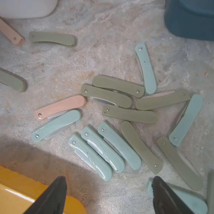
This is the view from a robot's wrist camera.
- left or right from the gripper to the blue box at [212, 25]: Right
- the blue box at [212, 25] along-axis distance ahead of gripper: 0.18 metres
